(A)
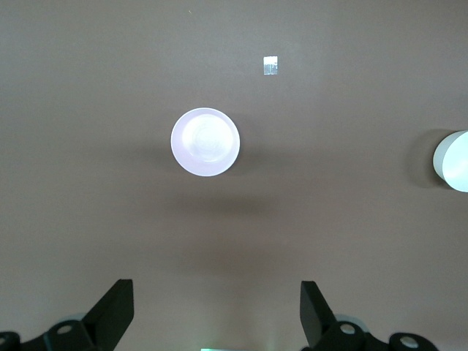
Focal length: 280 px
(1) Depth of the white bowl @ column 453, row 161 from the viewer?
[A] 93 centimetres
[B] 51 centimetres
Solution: B
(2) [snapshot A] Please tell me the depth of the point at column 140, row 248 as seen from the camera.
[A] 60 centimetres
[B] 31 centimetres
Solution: A
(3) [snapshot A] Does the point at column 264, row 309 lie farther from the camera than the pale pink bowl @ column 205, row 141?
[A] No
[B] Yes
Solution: B
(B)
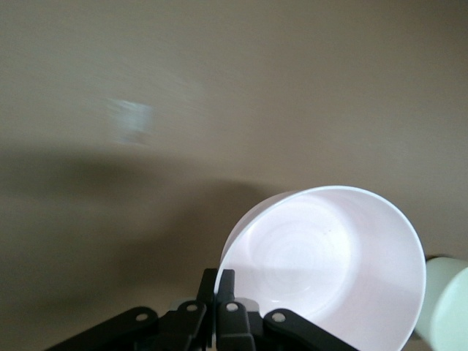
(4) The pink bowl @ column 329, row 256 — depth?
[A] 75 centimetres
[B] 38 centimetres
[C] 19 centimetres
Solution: C
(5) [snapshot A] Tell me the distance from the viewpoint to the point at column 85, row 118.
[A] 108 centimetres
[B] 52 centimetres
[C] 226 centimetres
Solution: B
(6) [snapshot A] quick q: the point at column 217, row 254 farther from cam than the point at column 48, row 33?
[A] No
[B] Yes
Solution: B
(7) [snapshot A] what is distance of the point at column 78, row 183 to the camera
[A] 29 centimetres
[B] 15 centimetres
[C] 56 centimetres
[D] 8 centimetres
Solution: C
